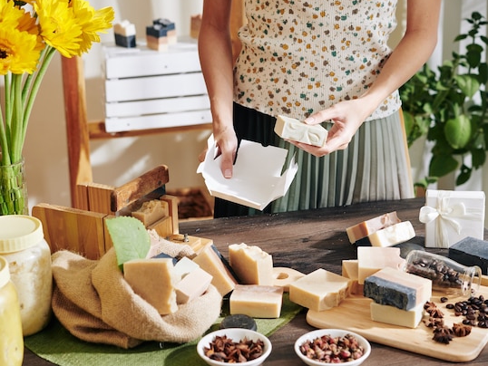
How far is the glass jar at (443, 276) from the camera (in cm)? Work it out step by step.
Endpoints: (405, 264), (479, 286)
Physical span ≈ 13.7 cm
Span in pixels = √((479 - 405)² + (286 - 264)²) = 77 px
Focal length ≈ 750 px
Distance = focal length × physical span / span in pixels = 750 × 13.7 / 77 = 133.4 cm
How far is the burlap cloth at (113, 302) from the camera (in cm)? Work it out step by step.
Endpoints: (54, 286), (219, 315)
Physical span ≈ 26.8 cm
Span in pixels = √((219 - 54)² + (315 - 286)²) = 168 px
Distance = focal length × physical span / span in pixels = 750 × 26.8 / 168 = 119.6 cm
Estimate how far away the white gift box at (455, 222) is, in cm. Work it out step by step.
Endpoints: (418, 218), (484, 218)
Physical span ≈ 13.4 cm
Span in pixels = 484 - 418 = 66 px
Distance = focal length × physical span / span in pixels = 750 × 13.4 / 66 = 152.3 cm
